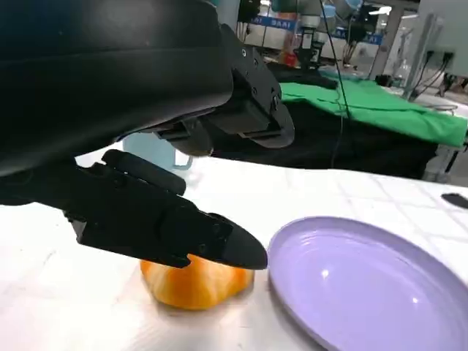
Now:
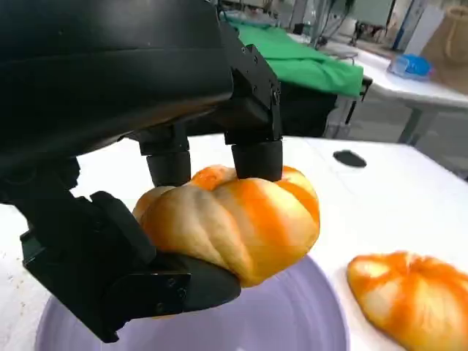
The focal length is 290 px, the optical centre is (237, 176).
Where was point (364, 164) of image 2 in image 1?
out of view
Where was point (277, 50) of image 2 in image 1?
[378, 101]
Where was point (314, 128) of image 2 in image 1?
[411, 173]
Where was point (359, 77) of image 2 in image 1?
[463, 128]
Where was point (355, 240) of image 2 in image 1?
out of view
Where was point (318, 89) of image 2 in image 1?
[419, 137]
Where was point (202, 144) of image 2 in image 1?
[322, 175]
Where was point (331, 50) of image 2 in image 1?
[425, 102]
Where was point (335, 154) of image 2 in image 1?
[443, 195]
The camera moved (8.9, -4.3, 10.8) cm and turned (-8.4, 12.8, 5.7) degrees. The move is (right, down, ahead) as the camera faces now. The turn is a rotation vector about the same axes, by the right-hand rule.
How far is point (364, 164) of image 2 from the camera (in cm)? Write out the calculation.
Match in image 1: out of view, so can't triangulate
Estimated depth ≈ 49.5 cm
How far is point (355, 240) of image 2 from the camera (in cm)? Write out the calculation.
Match in image 1: out of view, so can't triangulate
Estimated depth ≈ 32.3 cm
